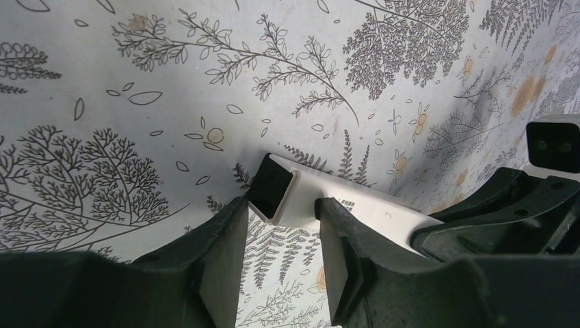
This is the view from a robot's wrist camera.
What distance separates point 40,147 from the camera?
I'd say 4 in.
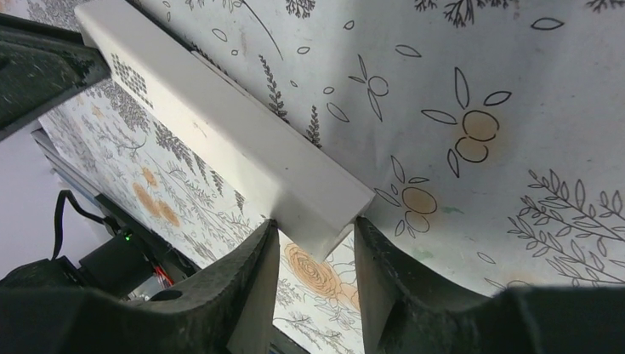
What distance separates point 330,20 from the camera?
I'd say 4 in.
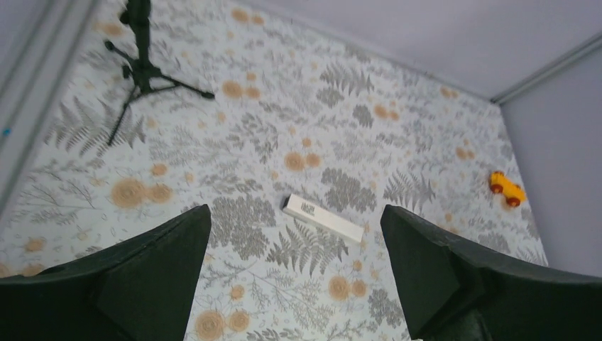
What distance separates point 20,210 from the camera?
I'd say 15 in.
